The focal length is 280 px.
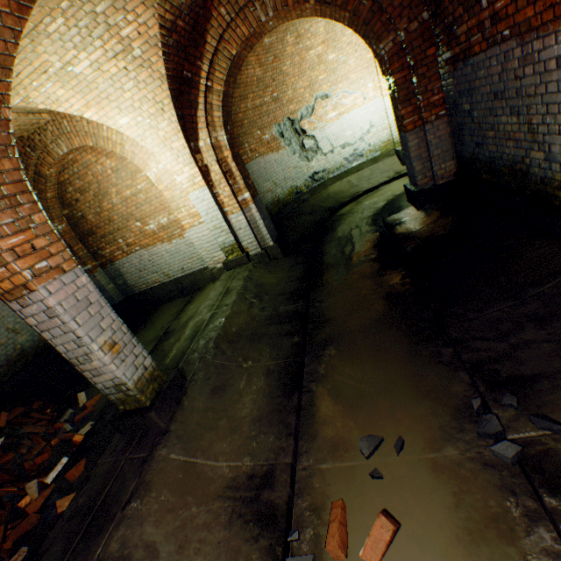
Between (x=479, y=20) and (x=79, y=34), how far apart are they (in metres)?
4.91

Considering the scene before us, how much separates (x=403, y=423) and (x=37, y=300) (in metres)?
3.38

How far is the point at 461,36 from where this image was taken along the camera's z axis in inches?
142

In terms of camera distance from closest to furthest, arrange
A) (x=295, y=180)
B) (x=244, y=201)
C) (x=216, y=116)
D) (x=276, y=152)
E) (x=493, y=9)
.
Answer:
(x=493, y=9), (x=216, y=116), (x=244, y=201), (x=276, y=152), (x=295, y=180)

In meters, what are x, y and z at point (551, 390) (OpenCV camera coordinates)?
(1.99, 0.81, 2.06)

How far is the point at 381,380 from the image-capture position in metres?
2.92

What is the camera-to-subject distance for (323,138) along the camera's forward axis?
31.1ft

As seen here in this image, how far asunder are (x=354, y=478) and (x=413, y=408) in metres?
0.80

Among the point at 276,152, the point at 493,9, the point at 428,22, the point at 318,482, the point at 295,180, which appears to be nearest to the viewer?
the point at 318,482

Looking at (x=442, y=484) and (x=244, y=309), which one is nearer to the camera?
(x=442, y=484)

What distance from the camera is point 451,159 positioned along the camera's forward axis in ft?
16.7

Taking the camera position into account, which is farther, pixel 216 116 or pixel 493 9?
pixel 216 116

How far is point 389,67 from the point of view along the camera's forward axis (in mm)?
4668

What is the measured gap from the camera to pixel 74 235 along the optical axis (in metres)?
7.45

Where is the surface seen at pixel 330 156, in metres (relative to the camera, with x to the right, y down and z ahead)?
(1.72, -4.31, 9.75)

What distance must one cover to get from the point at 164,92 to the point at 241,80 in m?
3.28

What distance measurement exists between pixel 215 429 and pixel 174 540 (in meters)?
0.91

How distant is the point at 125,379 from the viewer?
2873mm

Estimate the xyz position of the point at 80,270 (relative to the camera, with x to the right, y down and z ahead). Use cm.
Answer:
(-197, -10, 276)

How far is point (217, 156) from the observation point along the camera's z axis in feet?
18.7

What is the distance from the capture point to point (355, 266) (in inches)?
206

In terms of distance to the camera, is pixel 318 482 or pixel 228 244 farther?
pixel 228 244

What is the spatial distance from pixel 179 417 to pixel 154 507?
814 millimetres
